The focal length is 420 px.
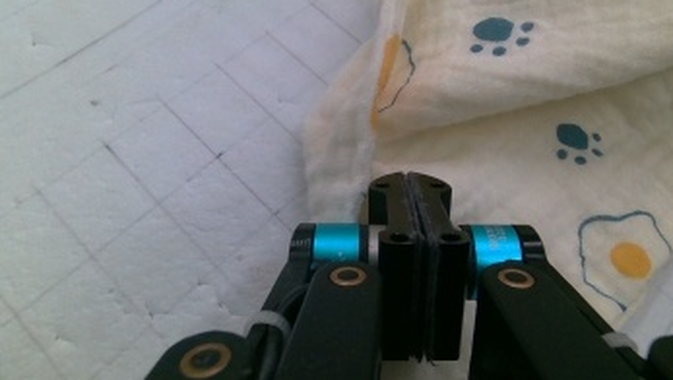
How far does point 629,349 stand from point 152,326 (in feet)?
0.317

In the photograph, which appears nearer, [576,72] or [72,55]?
[576,72]

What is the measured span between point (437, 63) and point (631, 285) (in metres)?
0.081

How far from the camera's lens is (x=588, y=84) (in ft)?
0.336

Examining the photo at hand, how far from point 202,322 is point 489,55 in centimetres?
9.8

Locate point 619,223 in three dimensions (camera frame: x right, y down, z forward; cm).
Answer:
(8.2, 1.0, 11.5)

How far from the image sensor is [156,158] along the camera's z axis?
4.68 inches

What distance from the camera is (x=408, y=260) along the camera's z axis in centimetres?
7.6

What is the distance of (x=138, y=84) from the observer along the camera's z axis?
5.03 inches

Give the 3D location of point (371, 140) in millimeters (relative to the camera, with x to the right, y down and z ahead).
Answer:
(8, -12, 100)

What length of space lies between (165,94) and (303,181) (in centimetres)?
5.1

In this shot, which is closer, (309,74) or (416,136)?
(416,136)

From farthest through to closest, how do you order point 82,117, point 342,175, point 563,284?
point 82,117, point 342,175, point 563,284

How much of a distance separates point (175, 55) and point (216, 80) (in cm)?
1.6

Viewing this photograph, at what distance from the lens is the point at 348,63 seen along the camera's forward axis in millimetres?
130

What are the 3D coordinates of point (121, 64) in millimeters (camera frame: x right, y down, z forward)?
(-64, -38, 130)

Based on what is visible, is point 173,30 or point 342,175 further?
point 173,30

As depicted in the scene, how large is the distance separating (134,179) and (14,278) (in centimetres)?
3.5

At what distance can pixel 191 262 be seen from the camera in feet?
0.355

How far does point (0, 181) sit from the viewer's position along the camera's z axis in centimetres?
11.5

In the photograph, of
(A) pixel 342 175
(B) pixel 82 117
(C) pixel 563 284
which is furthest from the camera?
(B) pixel 82 117

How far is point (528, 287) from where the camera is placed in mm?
67

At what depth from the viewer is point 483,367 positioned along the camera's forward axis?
7.2 centimetres
